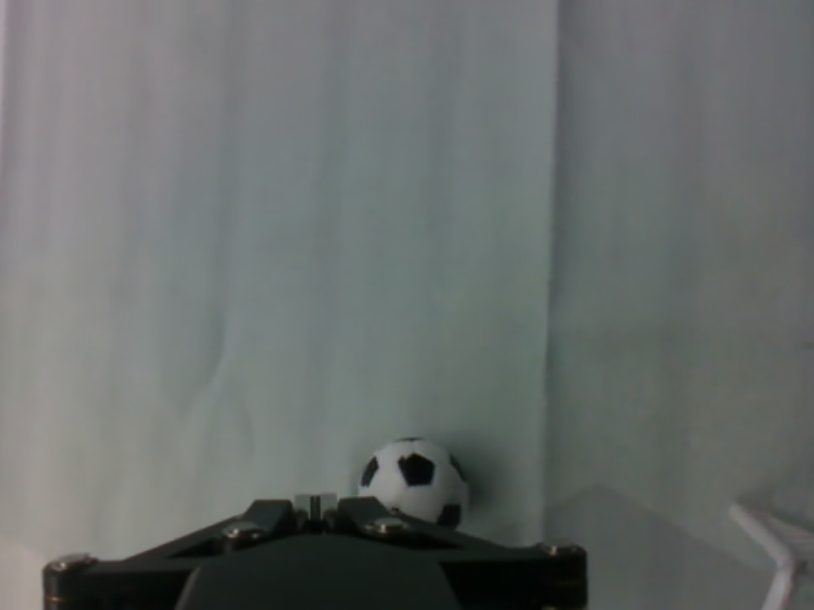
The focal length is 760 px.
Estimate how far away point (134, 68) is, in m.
0.30
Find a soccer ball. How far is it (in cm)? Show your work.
Pixel: (412, 475)
Edges: (368, 461), (468, 494)
Span in the image = √((468 − 368)² + (494 − 461)²) = 105 px
Physical span ≈ 3.3 cm
Depth = focal length × physical span / span in the image = 760 × 3.3 / 105 = 23.9 cm
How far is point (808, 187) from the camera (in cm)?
23.9
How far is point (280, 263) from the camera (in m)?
0.28
